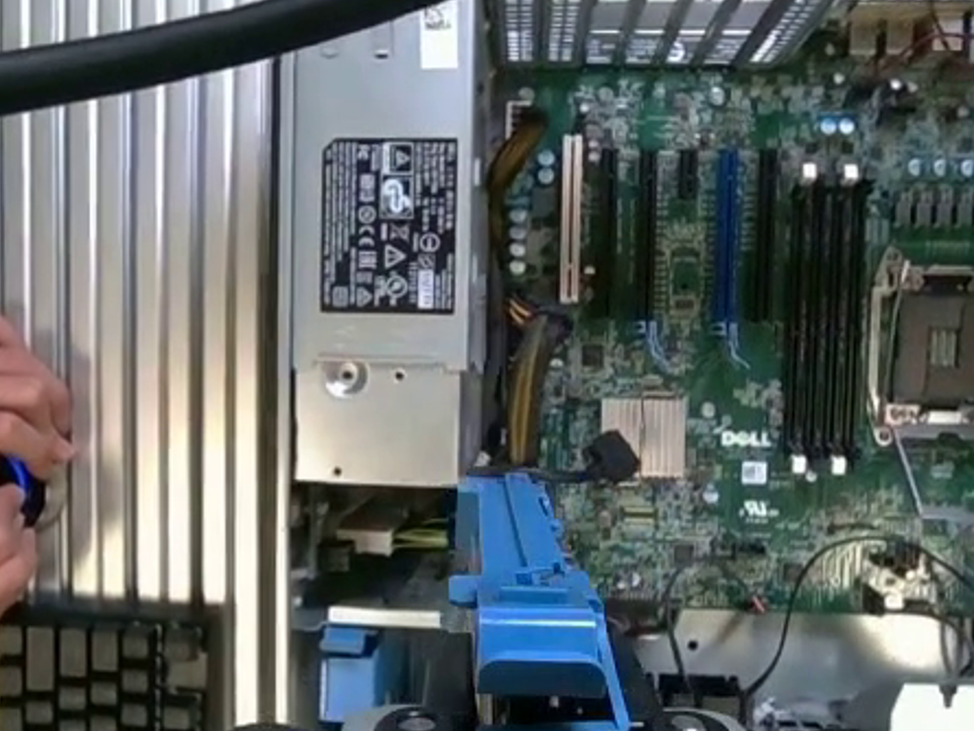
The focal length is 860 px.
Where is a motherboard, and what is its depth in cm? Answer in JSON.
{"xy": [832, 272], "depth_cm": 45.0}
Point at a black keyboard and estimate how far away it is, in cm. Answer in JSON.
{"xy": [103, 692], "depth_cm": 48.0}
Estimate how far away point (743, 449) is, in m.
0.464
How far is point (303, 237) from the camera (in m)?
0.322
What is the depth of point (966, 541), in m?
0.458
